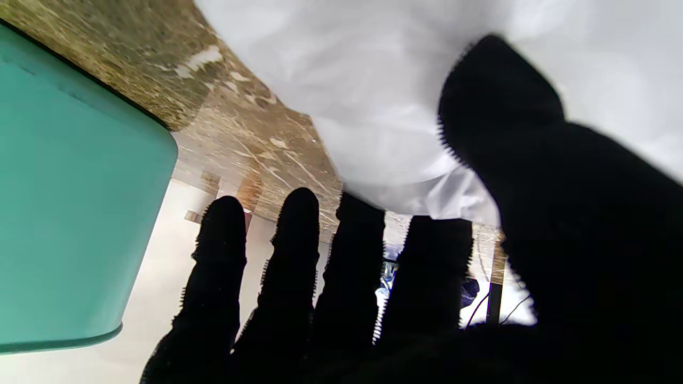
Kindly provide the distance between point 299,181 and point 57,261.
A) 17.6 cm
B) 9.5 cm
A

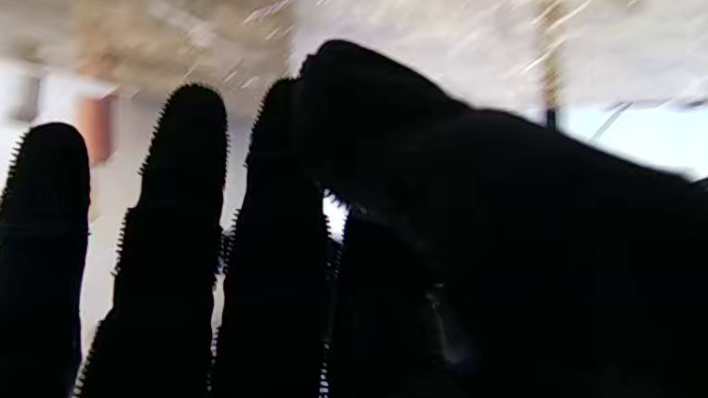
Kindly provide the distance between point 21,115 and point 394,12.
A) 23.7 cm
B) 5.6 cm
C) 48.7 cm
D) 11.5 cm
C

